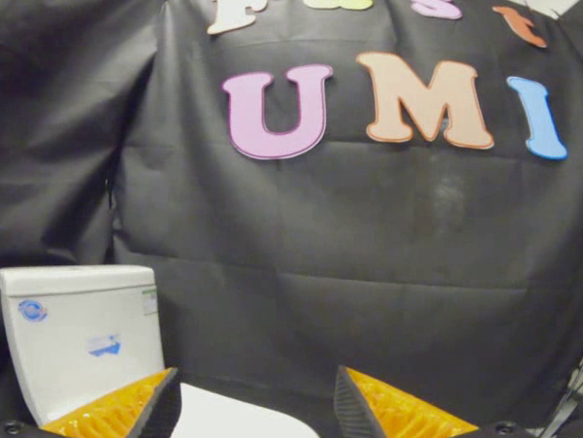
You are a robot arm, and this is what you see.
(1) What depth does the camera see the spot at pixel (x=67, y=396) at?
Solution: 0.388 m.
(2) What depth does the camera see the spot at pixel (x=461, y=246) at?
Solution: 0.667 m.
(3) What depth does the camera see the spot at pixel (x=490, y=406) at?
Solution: 0.603 m.
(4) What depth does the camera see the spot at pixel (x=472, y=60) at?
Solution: 0.700 m.
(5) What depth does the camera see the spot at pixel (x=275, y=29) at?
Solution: 0.817 m.
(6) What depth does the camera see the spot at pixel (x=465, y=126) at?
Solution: 0.687 m.
